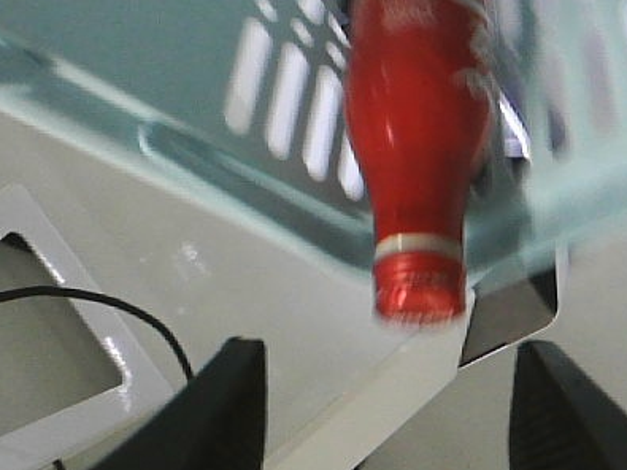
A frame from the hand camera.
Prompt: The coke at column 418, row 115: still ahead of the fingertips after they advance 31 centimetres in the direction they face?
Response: no

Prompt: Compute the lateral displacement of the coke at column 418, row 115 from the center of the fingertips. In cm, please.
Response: right: 0.9 centimetres

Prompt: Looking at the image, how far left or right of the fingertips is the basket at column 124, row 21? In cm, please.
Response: left: 8.7 centimetres

